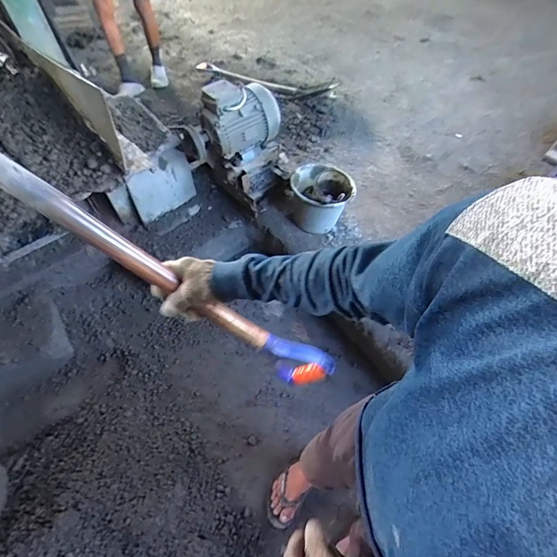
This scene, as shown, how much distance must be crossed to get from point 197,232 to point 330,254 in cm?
114.5

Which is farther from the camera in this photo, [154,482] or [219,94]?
[219,94]

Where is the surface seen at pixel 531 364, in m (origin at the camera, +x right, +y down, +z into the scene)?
(0.133, 0.045, 0.187)

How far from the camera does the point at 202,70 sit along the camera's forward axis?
2.039m

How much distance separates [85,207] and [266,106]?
79.6 centimetres

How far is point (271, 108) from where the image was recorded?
134.7cm

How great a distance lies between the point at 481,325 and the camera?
21.9cm

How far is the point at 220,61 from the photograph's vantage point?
2119 millimetres

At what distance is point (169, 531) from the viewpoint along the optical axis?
1004 mm

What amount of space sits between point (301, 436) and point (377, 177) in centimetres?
119.1

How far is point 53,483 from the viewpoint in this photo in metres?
1.039

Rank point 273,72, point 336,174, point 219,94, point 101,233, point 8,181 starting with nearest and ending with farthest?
1. point 8,181
2. point 101,233
3. point 219,94
4. point 336,174
5. point 273,72

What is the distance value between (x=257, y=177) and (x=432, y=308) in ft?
4.470

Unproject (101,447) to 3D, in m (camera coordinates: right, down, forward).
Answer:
(-0.564, 0.540, 1.132)

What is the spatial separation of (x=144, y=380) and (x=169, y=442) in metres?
0.251

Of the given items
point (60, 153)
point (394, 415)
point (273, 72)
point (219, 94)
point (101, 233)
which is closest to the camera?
point (394, 415)

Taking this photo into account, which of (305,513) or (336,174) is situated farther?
(336,174)

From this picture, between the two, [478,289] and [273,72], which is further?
[273,72]

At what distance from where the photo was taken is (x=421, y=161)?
68.73 inches

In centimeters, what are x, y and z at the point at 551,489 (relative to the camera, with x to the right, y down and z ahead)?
(12.8, 9.9, 16.6)

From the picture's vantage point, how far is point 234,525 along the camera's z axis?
1.109m

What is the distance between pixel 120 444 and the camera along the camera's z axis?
1.155 meters

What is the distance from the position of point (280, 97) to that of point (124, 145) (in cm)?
131.2
